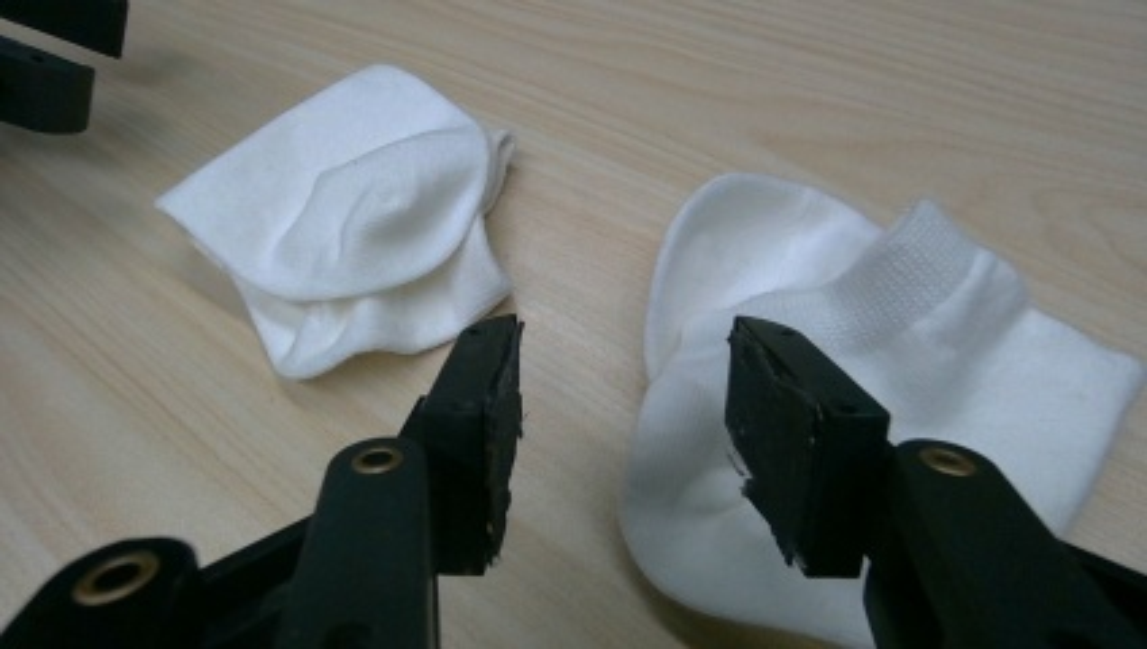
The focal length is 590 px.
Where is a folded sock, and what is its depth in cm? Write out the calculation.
Pixel: (353, 214)
Edges: (249, 307), (494, 132)
Size in pixels = √((494 − 249)² + (307 − 132)²) = 301 px
True size ≈ 8.1 cm
Distance = focal length × true size ÷ size in pixels = 590 × 8.1 ÷ 301 = 15.9 cm
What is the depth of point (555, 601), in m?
0.12
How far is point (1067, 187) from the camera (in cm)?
16.4
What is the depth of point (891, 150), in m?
0.18
